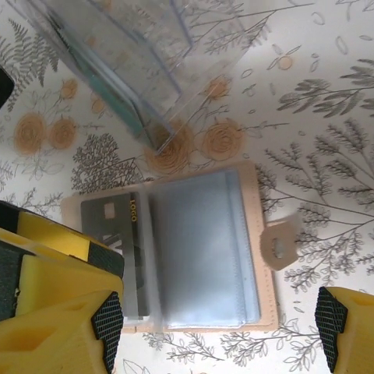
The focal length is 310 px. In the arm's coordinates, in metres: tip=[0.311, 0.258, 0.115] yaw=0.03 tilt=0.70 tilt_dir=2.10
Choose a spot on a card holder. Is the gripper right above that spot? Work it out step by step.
Card holder: at (198, 258)
Spot straight below the gripper: (277, 269)
Gap right in the image ~ -0.049 m
Gap up in the image ~ 0.006 m
Image right, in the arm's axes = (cos(yaw), sin(yaw)) = (cos(0.03), sin(0.03)) = (1.000, 0.030)
Image up, in the arm's axes = (-sin(yaw), cos(yaw)) = (-0.030, 1.000)
Move = gap right * image right + gap up * image up = -0.049 * (1.000, 0.030) + 0.006 * (-0.030, 1.000) = (-0.049, 0.005) m
Target = tip + move = (0.311, 0.258) + (-0.049, 0.005) = (0.262, 0.263) m
Distance to move = sqrt((-0.049)**2 + 0.005**2) = 0.049 m
Lined up (within 0.02 m)? 0.049 >= 0.02, so no
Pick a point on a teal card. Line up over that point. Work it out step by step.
Teal card: at (131, 109)
Spot straight below the gripper: (277, 269)
Gap right in the image ~ -0.073 m
Gap up in the image ~ 0.095 m
Image right, in the arm's axes = (cos(yaw), sin(yaw)) = (cos(0.03), sin(0.03)) = (1.000, 0.030)
Image up, in the arm's axes = (-sin(yaw), cos(yaw)) = (-0.030, 1.000)
Move = gap right * image right + gap up * image up = -0.073 * (1.000, 0.030) + 0.095 * (-0.030, 1.000) = (-0.076, 0.093) m
Target = tip + move = (0.311, 0.258) + (-0.076, 0.093) = (0.235, 0.351) m
Distance to move = sqrt((-0.076)**2 + 0.093**2) = 0.120 m
Lined up already (within 0.02 m)? 0.120 >= 0.02, so no
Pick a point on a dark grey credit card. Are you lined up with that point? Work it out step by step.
Dark grey credit card: at (107, 234)
Spot straight below the gripper: (277, 269)
Gap right in the image ~ -0.120 m
Gap up in the image ~ 0.023 m
Image right, in the arm's axes = (cos(yaw), sin(yaw)) = (cos(0.03), sin(0.03)) = (1.000, 0.030)
Image up, in the arm's axes = (-sin(yaw), cos(yaw)) = (-0.030, 1.000)
Move = gap right * image right + gap up * image up = -0.120 * (1.000, 0.030) + 0.023 * (-0.030, 1.000) = (-0.121, 0.019) m
Target = tip + move = (0.311, 0.258) + (-0.121, 0.019) = (0.190, 0.277) m
Distance to move = sqrt((-0.121)**2 + 0.019**2) = 0.122 m
Lined up (within 0.02 m)? 0.122 >= 0.02, so no
